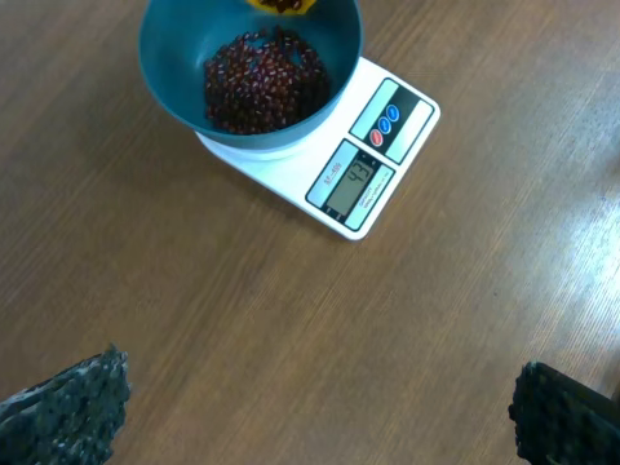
Q1. Work out which of the white scale at (x=398, y=136) and pixel (x=545, y=397) is closer to the camera. Use a full sentence.
A1. Of the white scale at (x=398, y=136) and pixel (x=545, y=397), the camera is closer to pixel (x=545, y=397).

Q2. Work out which of pixel (x=310, y=407) and pixel (x=94, y=43) is closer to the camera. Use a full sentence.
A2. Of pixel (x=310, y=407) and pixel (x=94, y=43), the camera is closer to pixel (x=310, y=407).

Q3. Work out which of pixel (x=483, y=328) and pixel (x=459, y=63) is closer to the camera. Use a full sentence.
A3. Of pixel (x=483, y=328) and pixel (x=459, y=63), the camera is closer to pixel (x=483, y=328).

Q4. Please report the distance between the lens and pixel (x=337, y=34). Use a full sentence.
A4. In this image, the depth of pixel (x=337, y=34) is roughly 14.1 inches.

Q5. Looking at this photo, what's the depth of pixel (x=145, y=313)? Use a full sentence.
A5. The photo places pixel (x=145, y=313) at a depth of 14.9 inches.

Q6. What's the length of the vector from pixel (x=545, y=397) to the white scale at (x=398, y=136)? Use a full sentence.
A6. A string stretched from pixel (x=545, y=397) to the white scale at (x=398, y=136) would measure 12.6 inches.

Q7. How far is pixel (x=459, y=63) to pixel (x=94, y=43)? Tell me briefly.
A7. Straight-line distance, pixel (x=459, y=63) to pixel (x=94, y=43): 14.8 inches.

